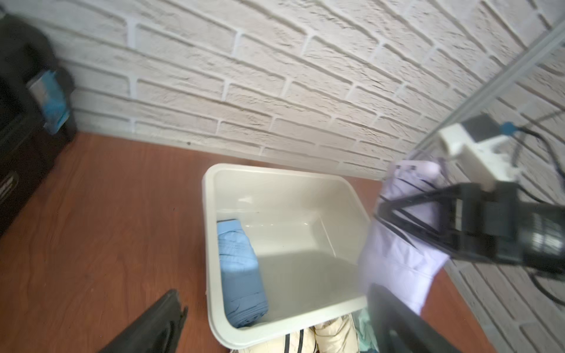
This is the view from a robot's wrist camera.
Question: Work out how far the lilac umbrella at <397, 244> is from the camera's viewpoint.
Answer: Somewhere near 210 mm.

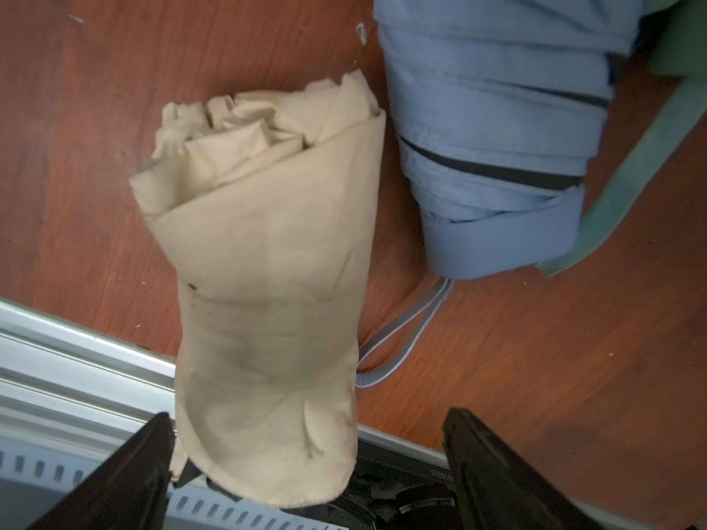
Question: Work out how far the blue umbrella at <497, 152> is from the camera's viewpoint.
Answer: Somewhere near 95 mm.

